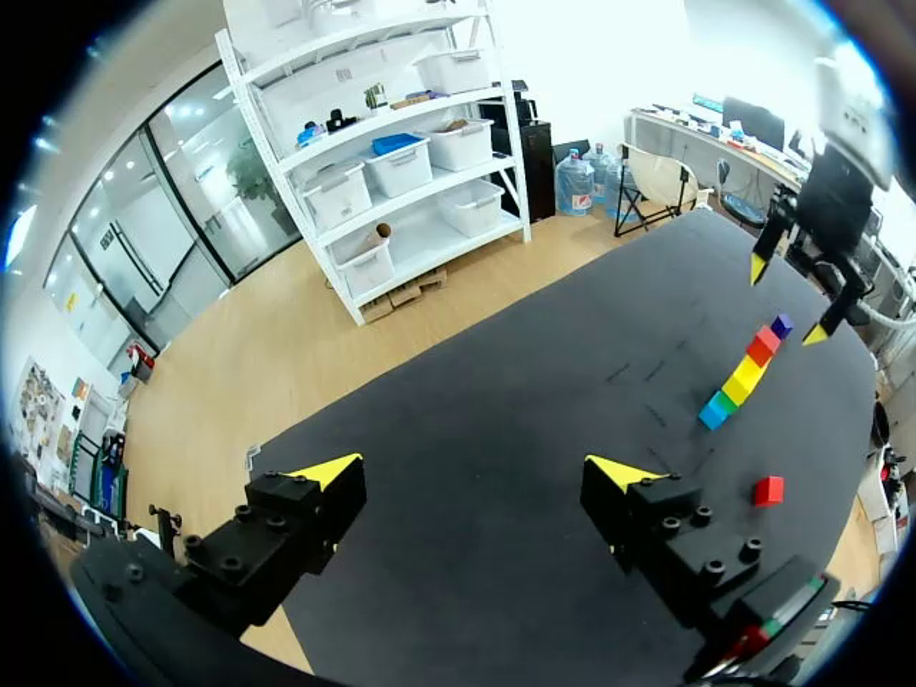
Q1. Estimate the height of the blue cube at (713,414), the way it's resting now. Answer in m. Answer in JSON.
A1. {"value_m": 0.034}

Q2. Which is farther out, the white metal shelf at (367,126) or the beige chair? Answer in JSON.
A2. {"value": "beige chair"}

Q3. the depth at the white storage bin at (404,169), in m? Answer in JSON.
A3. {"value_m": 1.143}

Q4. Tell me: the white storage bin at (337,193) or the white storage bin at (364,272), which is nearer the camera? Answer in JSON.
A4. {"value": "white storage bin at (337,193)"}

